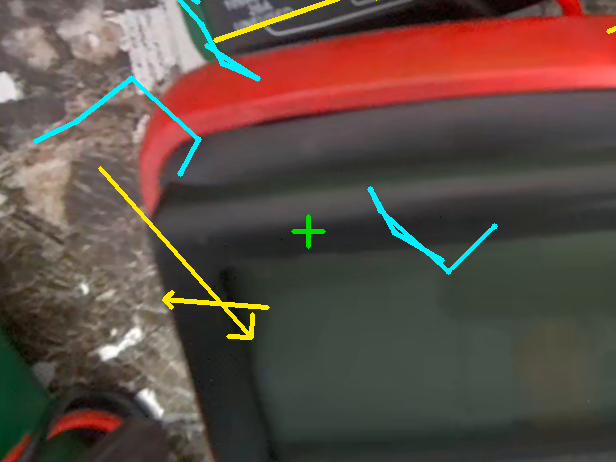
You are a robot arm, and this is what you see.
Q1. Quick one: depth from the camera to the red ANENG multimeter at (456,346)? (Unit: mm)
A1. 87

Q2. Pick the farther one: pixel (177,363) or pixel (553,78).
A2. pixel (177,363)

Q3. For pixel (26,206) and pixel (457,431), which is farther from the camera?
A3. pixel (26,206)

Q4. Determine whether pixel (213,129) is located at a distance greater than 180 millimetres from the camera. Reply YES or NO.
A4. NO

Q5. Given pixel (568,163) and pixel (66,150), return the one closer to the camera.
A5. pixel (568,163)

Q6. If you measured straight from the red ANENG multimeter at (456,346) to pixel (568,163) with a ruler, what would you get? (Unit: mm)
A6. 29

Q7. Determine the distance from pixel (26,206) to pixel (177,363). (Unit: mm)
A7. 47

